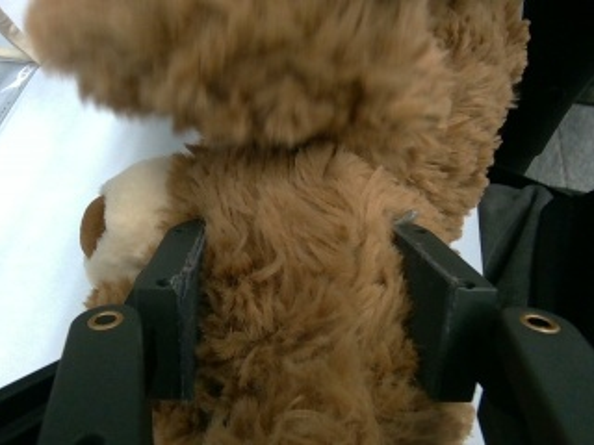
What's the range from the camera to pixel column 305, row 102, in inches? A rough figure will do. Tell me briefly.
4 inches from the camera.

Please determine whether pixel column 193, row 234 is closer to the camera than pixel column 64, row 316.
yes

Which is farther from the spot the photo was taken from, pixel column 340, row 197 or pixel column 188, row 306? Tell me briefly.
Pixel column 340, row 197 is farther.

